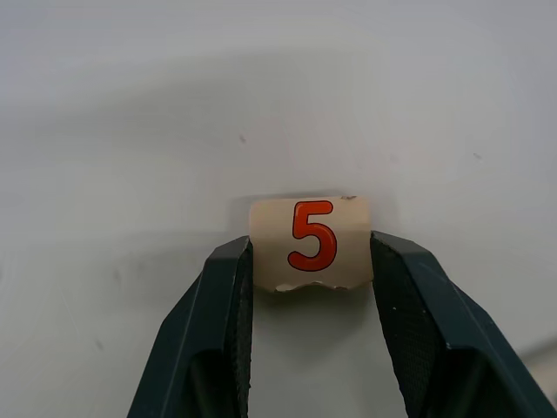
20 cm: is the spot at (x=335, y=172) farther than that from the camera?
no
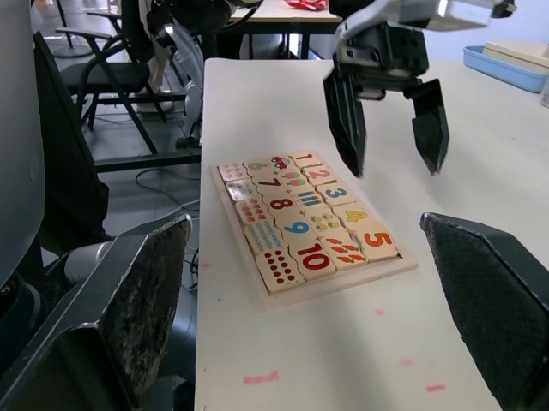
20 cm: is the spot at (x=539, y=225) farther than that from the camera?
yes
